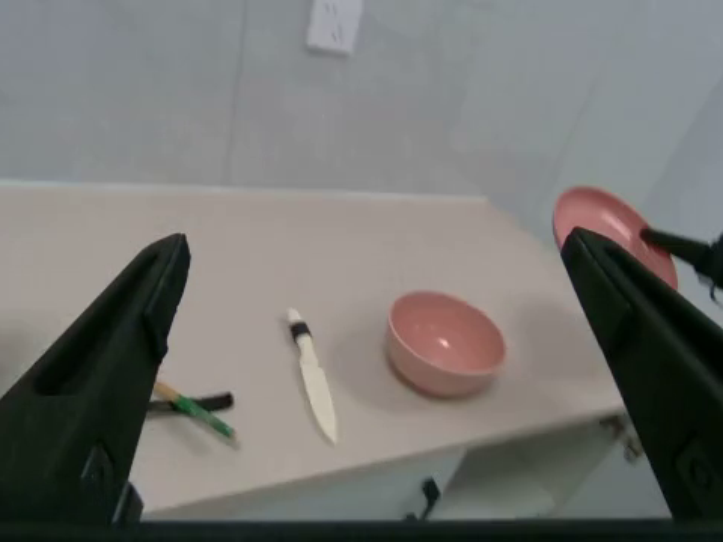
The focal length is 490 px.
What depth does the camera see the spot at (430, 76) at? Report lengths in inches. Approximately 37 in
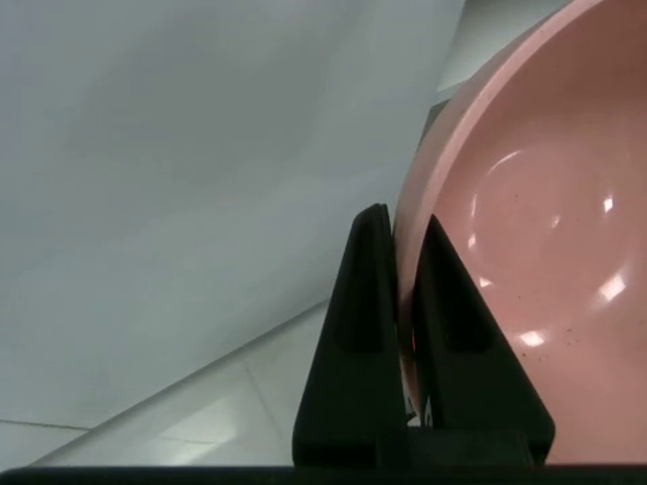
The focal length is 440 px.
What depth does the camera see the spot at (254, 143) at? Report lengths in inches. Approximately 10 in
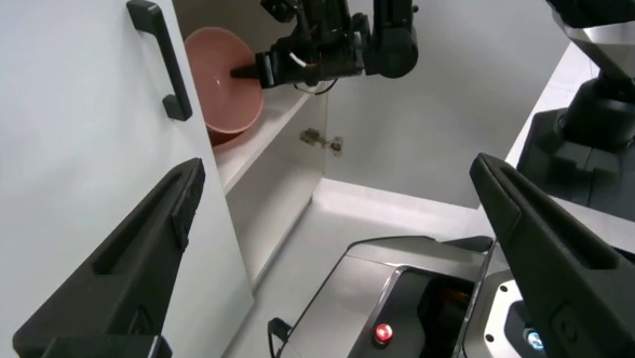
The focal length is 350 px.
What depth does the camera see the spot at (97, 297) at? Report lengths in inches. Approximately 3 in
